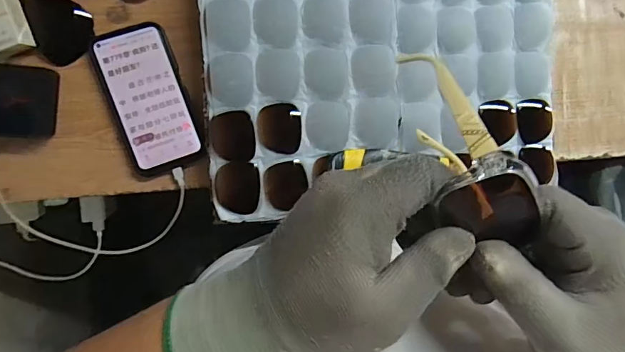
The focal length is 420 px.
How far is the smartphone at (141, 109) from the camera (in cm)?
47.9
